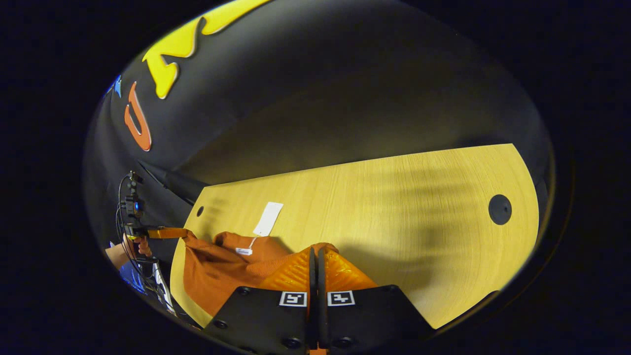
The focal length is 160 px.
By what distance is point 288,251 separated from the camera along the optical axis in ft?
0.83

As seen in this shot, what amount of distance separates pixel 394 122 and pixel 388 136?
35 millimetres

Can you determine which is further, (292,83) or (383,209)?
(383,209)

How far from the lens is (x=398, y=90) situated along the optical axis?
133 millimetres

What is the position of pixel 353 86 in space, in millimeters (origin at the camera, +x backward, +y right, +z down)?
(-142, 42, -119)

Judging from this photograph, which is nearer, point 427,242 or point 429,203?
point 427,242

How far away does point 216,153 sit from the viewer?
11.53 inches

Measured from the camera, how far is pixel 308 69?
5.05 inches

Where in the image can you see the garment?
[217,273]

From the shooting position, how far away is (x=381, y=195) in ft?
0.82

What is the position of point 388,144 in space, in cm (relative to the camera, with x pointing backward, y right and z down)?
(-23.7, 12.1, -6.9)

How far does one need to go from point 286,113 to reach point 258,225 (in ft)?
0.89

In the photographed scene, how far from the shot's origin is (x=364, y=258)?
0.636ft

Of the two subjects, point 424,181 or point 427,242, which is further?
point 424,181

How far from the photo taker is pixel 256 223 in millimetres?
336

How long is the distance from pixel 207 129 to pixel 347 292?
326 millimetres

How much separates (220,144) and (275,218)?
0.686 feet

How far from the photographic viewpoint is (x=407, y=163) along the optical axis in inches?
10.34
